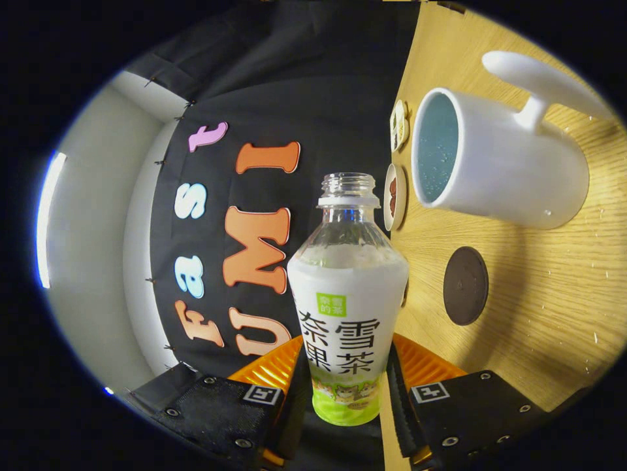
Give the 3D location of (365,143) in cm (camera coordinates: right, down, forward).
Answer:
(18.8, -41.4, 74.9)

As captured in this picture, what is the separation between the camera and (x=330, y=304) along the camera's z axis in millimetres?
84

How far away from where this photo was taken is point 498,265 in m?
0.150

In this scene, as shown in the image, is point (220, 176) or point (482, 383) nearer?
point (482, 383)

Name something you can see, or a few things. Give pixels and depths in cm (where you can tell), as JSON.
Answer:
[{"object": "bottle", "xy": [348, 294], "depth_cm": 8.0}, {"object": "white cup", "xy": [499, 164], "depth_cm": 5.7}, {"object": "dark round coaster", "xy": [466, 286], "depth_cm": 20.7}, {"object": "wooden bench", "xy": [551, 274]}]

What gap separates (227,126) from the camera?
0.935 metres

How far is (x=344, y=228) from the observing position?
95mm

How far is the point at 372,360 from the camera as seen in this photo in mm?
92

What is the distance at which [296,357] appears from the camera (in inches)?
4.20

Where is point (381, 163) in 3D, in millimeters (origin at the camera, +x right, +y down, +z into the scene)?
(242, -310, 730)

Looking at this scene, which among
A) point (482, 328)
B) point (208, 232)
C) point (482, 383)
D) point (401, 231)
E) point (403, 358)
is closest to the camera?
point (482, 383)

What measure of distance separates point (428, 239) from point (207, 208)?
2.979 feet

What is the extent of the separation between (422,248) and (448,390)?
1.137ft

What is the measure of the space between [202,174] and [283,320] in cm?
86.5

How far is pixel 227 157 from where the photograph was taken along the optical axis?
2.943 ft

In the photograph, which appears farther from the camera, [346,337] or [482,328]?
[482,328]

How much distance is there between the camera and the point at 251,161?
0.856m

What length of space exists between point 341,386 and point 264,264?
2.418 ft
